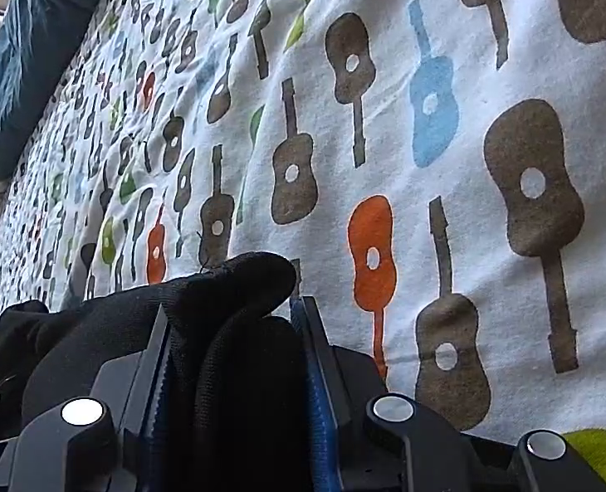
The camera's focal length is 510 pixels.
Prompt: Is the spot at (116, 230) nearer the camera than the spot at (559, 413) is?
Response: No

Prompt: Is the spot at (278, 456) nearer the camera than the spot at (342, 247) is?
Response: Yes

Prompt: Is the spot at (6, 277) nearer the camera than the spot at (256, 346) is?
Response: No

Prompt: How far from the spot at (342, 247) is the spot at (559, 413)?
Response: About 6.7 cm

